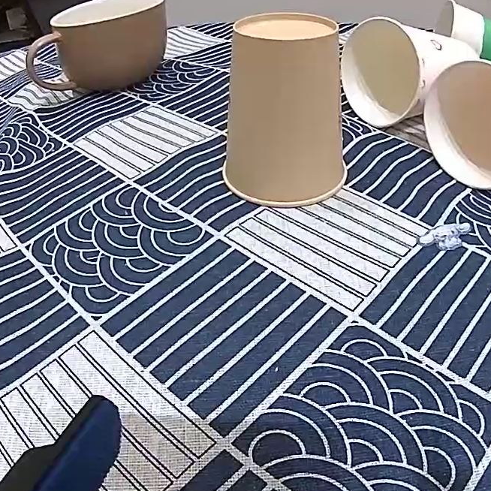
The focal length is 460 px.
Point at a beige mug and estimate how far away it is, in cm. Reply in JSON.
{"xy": [111, 40], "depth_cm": 30.2}
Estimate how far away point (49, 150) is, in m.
0.28
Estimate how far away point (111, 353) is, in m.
0.17
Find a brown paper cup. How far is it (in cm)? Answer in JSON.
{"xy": [282, 121], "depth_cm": 21.1}
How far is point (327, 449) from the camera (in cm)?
14.8
